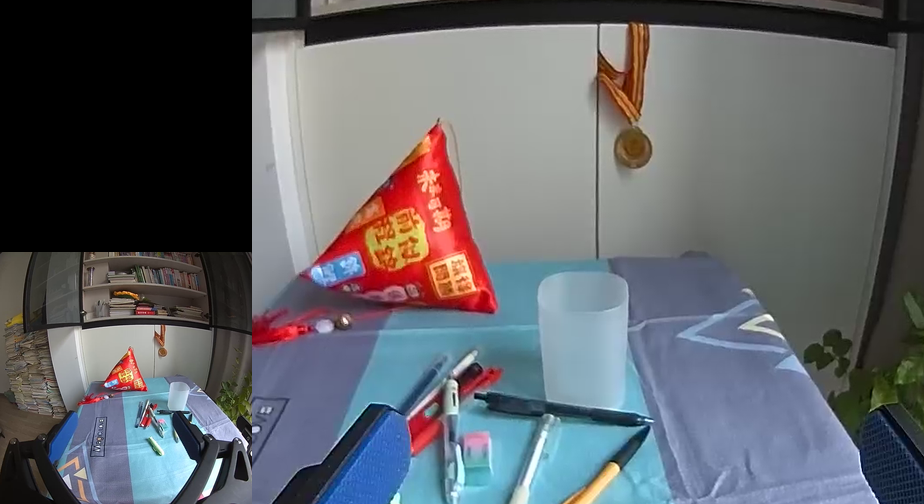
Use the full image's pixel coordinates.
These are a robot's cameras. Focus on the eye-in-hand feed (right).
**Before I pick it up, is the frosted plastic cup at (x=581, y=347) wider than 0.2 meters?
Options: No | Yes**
No

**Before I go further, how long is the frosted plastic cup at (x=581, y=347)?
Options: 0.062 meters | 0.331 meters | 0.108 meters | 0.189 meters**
0.108 meters

